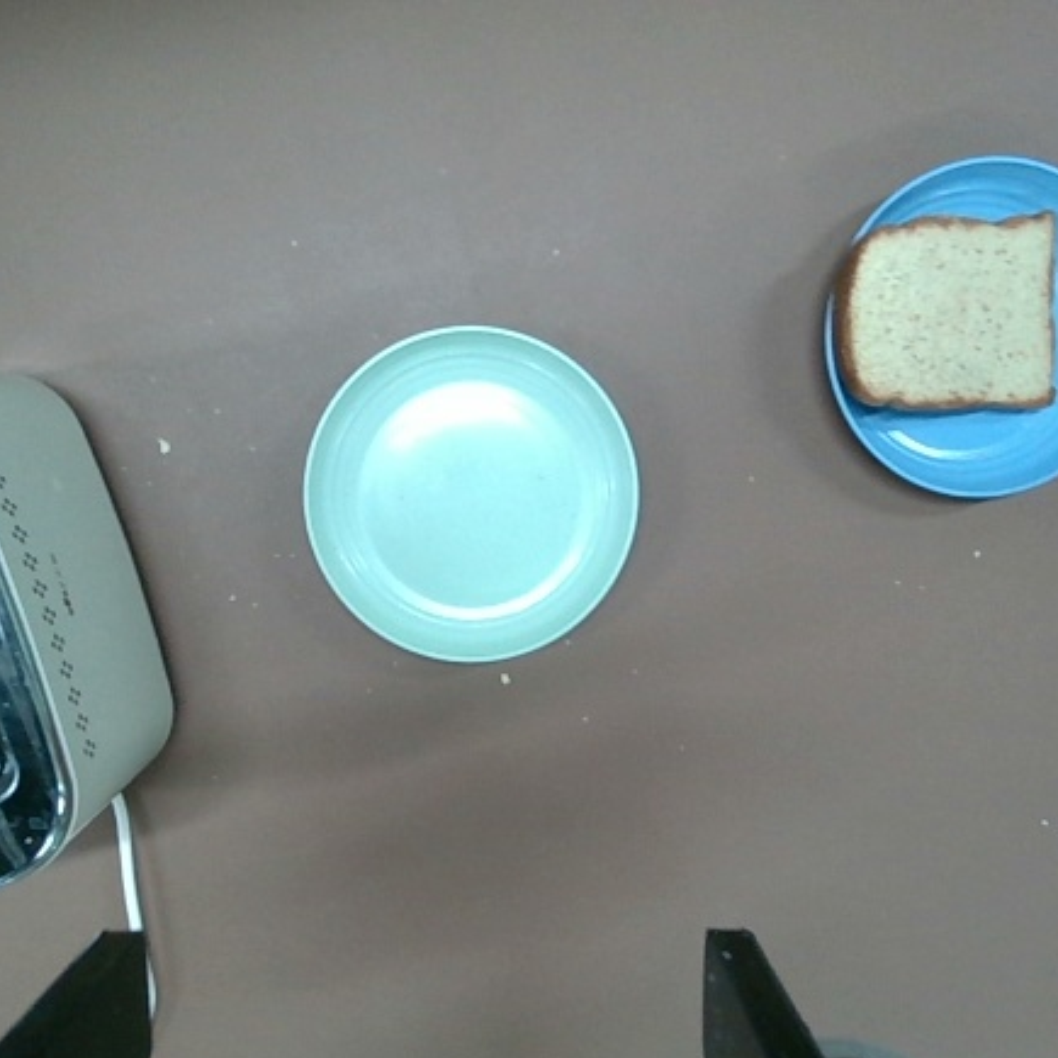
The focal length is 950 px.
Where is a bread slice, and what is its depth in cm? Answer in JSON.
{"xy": [944, 302], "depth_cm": 54.5}
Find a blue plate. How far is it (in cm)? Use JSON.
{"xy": [473, 473], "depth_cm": 57.7}
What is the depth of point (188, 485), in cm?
57.7
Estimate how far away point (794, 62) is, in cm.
55.5
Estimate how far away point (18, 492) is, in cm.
44.5
